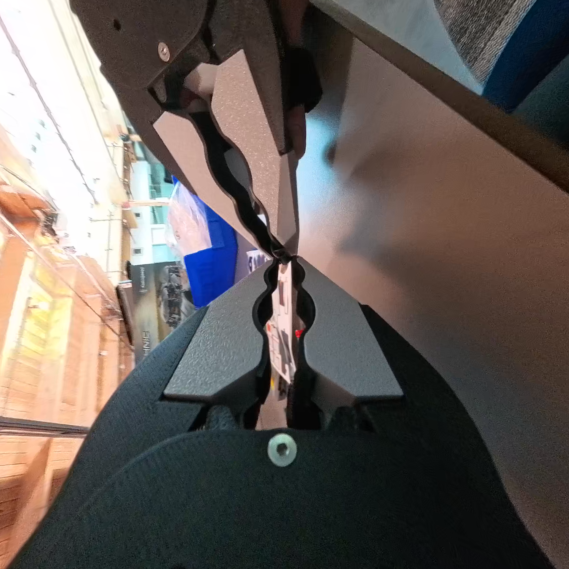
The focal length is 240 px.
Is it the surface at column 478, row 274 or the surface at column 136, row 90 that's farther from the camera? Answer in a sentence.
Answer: Comparing the surface at column 478, row 274 with the surface at column 136, row 90, the object at greater depth is the surface at column 136, row 90.
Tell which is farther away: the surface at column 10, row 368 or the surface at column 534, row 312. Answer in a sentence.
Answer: Of the surface at column 10, row 368 and the surface at column 534, row 312, the more distant from the viewpoint is the surface at column 10, row 368.
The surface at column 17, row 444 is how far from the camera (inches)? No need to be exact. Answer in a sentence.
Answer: From the look of it, the surface at column 17, row 444 is 127 in from the camera.
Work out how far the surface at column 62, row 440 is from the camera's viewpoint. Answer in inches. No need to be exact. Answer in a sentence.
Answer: The surface at column 62, row 440 lies at roughly 163 in from the camera.
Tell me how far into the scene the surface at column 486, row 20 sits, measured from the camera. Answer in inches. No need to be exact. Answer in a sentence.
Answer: From where the picture was taken, the surface at column 486, row 20 is about 26 in away.
